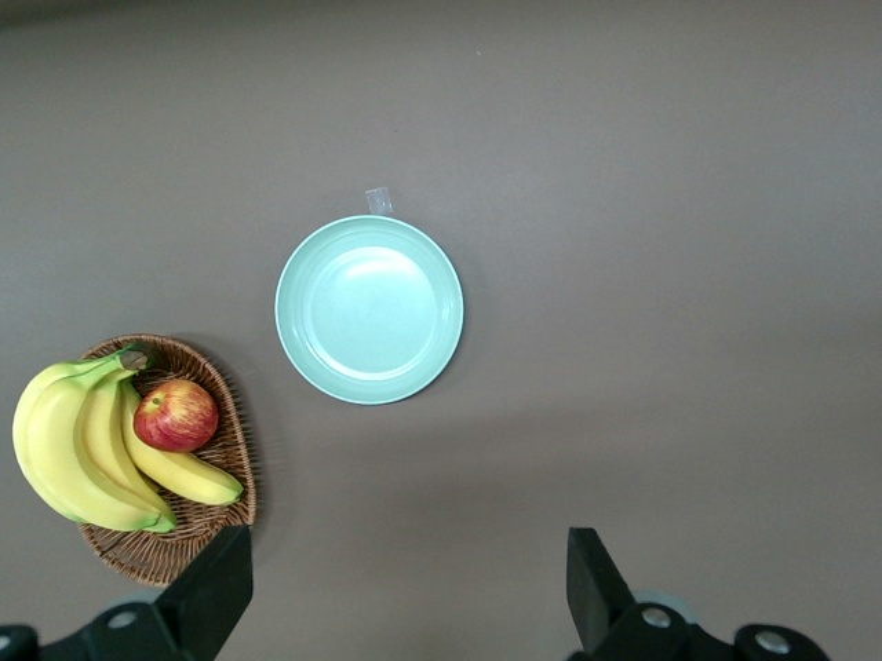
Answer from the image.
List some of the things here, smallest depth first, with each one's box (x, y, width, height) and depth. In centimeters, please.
yellow banana: [23, 354, 138, 176], 48.6 cm
yellow banana: [12, 354, 102, 168], 49.9 cm
yellow banana: [81, 370, 95, 163], 52.2 cm
red apple: [134, 379, 85, 73], 52.5 cm
yellow banana: [120, 381, 123, 124], 55.3 cm
turquoise plate: [276, 215, 187, 190], 57.7 cm
brown wicker basket: [80, 333, 178, 254], 60.1 cm

